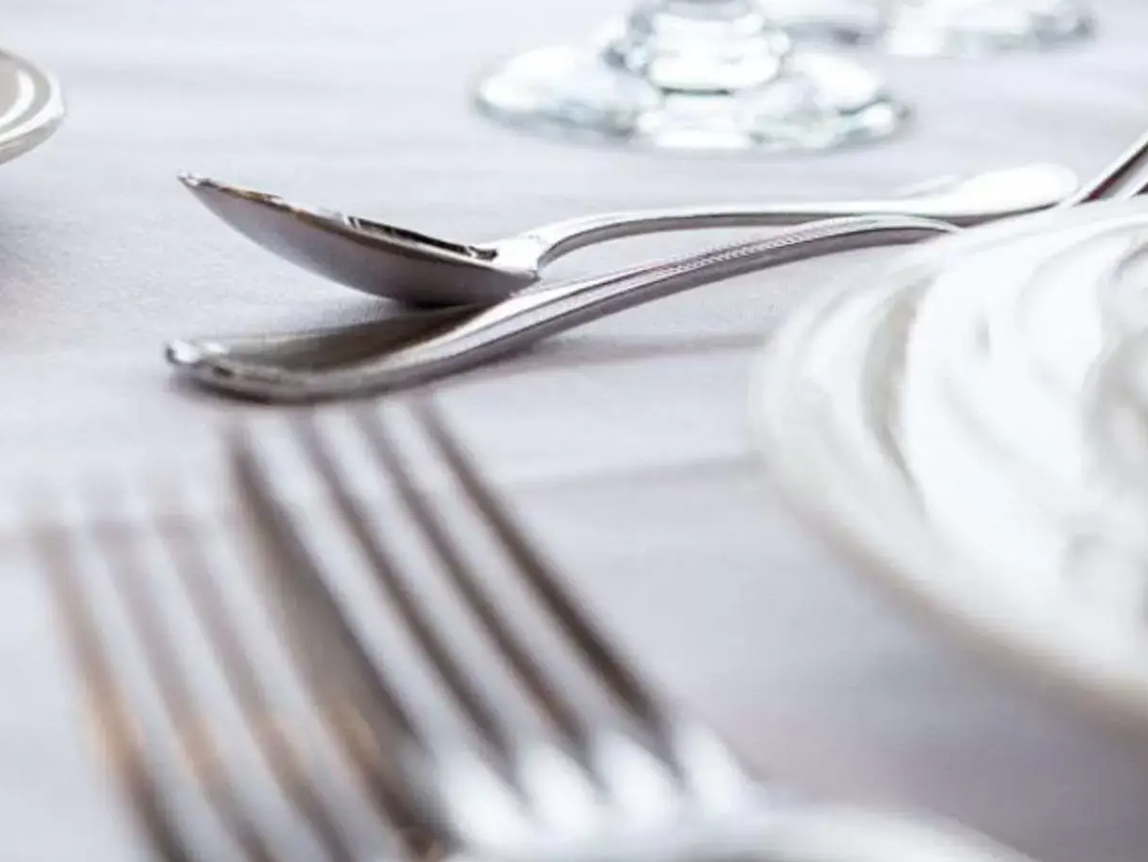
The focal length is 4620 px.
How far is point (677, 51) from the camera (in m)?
0.831
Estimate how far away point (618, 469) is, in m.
0.659
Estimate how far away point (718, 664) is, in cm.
60.9
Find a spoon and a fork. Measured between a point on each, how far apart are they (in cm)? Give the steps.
Spoon: pixel (537, 247), depth ≈ 71.3 cm
Fork: pixel (510, 327), depth ≈ 69.0 cm
Offset in the image plane ≈ 1.2 cm
Depth offset = 71.3 − 69.0 = 2.3 cm
Distance = √(offset in the image plane² + depth offset²) = √(1.2² + 2.3²) = 2.6 cm
